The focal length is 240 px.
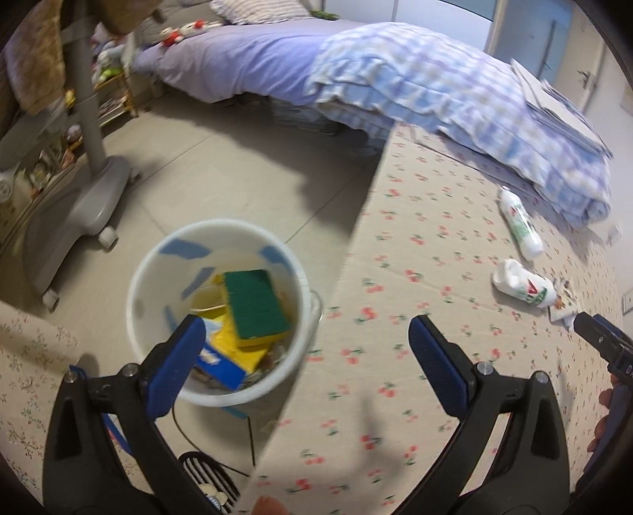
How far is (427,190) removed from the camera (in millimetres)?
285

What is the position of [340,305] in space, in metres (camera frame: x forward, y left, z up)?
(0.202, -0.029, -0.047)

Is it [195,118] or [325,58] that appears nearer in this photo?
[325,58]

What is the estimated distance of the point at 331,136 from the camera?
86.9cm

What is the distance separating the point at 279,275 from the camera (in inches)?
10.39

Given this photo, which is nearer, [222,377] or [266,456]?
[266,456]

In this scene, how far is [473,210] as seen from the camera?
0.27 m

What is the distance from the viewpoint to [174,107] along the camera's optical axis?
104.9 centimetres

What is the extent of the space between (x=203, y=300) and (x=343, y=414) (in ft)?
0.81

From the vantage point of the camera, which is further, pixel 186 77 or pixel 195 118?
pixel 195 118

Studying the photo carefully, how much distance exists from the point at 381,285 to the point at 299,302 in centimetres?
7.5

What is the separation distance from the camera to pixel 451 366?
0.221 feet

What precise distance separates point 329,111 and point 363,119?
8.1cm

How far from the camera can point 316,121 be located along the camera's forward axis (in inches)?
32.46

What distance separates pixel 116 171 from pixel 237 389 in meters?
0.81

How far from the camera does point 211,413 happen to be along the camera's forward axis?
38.4 cm

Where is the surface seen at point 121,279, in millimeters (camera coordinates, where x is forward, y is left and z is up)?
(520, 506, -81)

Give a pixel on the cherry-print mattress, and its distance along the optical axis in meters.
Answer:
[427, 246], 0.239 meters
